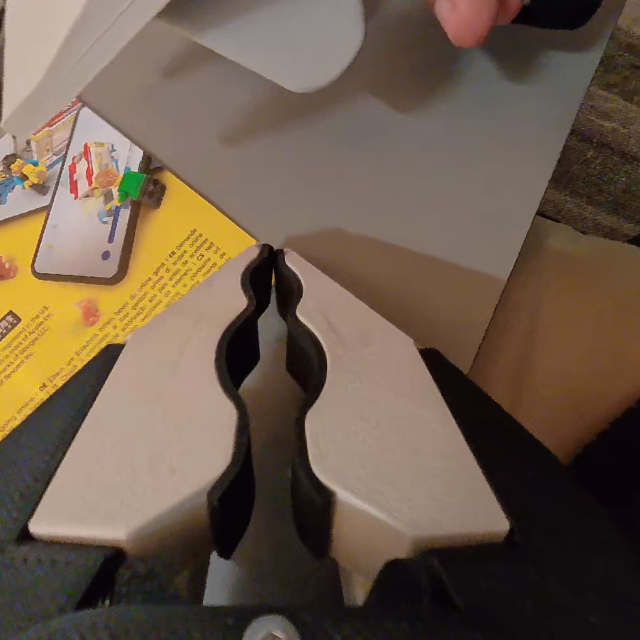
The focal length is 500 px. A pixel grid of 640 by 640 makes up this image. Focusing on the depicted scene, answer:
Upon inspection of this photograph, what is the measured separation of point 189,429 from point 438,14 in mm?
110

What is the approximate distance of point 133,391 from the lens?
0.08 metres

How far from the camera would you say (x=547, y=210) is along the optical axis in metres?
0.95

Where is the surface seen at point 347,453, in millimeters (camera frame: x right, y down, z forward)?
(4, 20, 77)

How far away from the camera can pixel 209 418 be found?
80 millimetres

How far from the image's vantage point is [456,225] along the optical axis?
16.8cm

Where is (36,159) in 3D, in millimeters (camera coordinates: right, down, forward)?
(-95, -54, 159)

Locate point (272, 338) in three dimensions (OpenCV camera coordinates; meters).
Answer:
(-0.016, 0.005, 0.153)

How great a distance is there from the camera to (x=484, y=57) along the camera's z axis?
0.18 metres

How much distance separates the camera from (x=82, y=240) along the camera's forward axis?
0.15 meters

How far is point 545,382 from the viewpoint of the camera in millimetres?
216

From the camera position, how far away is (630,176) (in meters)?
0.99

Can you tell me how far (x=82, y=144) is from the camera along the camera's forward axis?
16.1 centimetres
